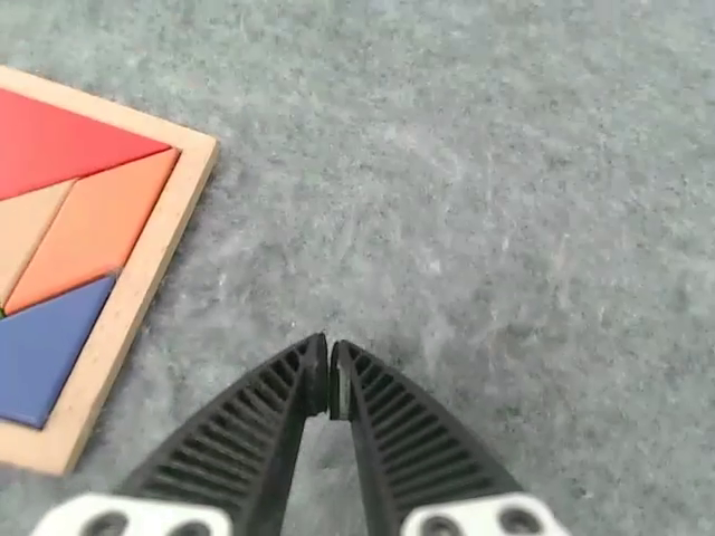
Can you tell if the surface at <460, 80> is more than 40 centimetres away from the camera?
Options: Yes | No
No
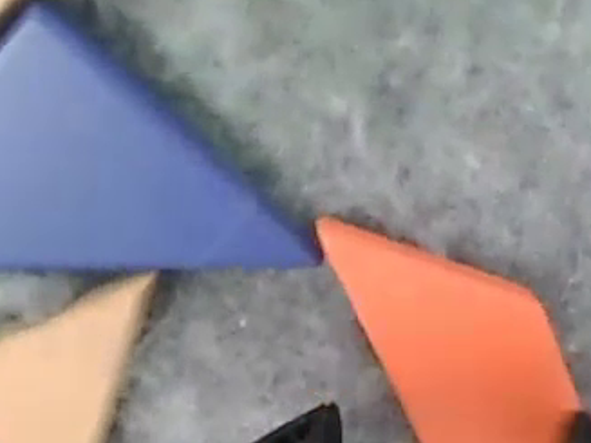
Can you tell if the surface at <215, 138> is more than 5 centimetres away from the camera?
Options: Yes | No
Yes
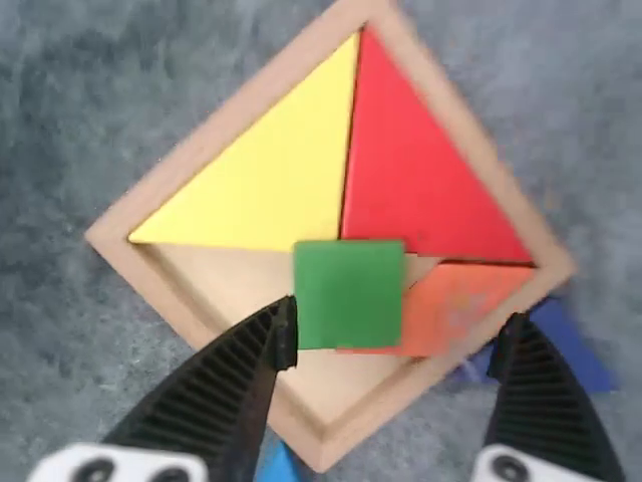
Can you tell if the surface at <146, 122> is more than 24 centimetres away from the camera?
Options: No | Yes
No
